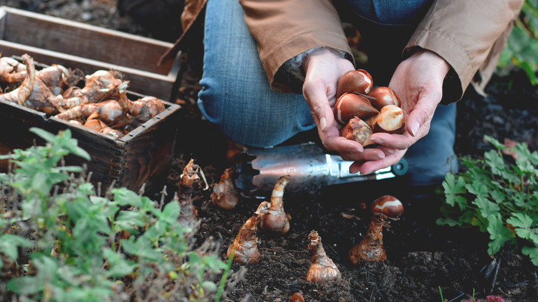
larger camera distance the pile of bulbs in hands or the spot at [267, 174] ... The spot at [267, 174]
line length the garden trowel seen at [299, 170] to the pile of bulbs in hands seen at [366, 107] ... 0.178 m
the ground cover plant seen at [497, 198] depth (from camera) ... 0.821 m
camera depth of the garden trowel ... 0.867 m
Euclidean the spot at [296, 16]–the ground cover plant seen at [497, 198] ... 0.387 m
